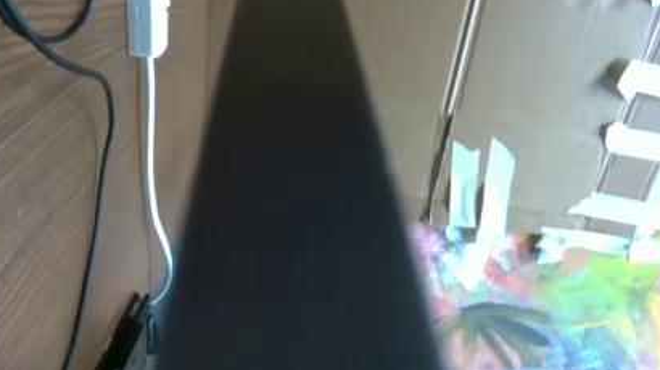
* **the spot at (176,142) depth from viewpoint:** 28.8 in
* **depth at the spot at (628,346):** 49.2 in
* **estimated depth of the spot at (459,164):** 40.3 in
